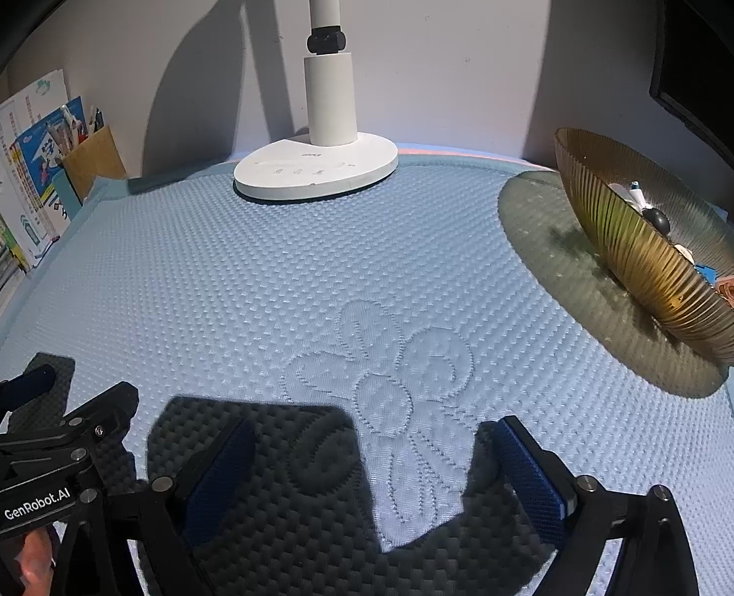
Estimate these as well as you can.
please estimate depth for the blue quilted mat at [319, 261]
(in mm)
The distance from the camera to the blue quilted mat at [319, 261] comes out to 181 millimetres.
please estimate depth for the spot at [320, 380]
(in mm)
The distance from the camera to the spot at [320, 380] comes out to 127 millimetres.
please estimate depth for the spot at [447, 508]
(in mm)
The distance from the camera to the spot at [447, 508] comes out to 88 millimetres.
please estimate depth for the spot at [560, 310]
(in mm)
The distance from the camera to the spot at [560, 310] comes out to 150 millimetres.
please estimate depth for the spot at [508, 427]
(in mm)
The distance from the camera to the spot at [508, 427] comes out to 93 millimetres.
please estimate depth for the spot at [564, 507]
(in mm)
The distance from the camera to the spot at [564, 507] comes out to 49 millimetres.
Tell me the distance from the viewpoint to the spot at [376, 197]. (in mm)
Relative to the camera, the spot at [376, 197] sits at a depth of 229 millimetres.
